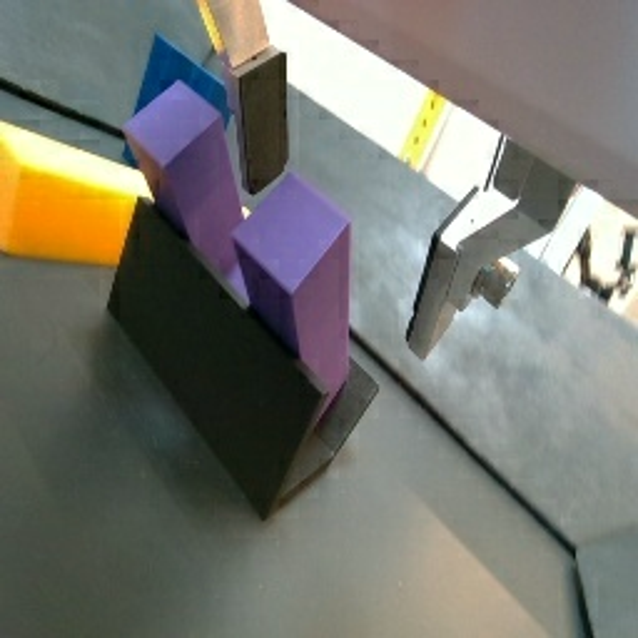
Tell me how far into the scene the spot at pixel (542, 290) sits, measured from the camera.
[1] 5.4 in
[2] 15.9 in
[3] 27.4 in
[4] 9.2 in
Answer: [2] 15.9 in
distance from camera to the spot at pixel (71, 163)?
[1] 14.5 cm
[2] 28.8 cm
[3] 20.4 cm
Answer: [3] 20.4 cm
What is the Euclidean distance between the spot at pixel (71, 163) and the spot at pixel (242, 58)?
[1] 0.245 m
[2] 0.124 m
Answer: [2] 0.124 m
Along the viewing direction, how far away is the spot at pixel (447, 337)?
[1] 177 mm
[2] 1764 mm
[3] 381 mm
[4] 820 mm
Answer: [3] 381 mm
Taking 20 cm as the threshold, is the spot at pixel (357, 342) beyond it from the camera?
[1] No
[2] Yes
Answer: [2] Yes
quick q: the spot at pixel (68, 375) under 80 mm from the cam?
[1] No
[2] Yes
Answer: [1] No
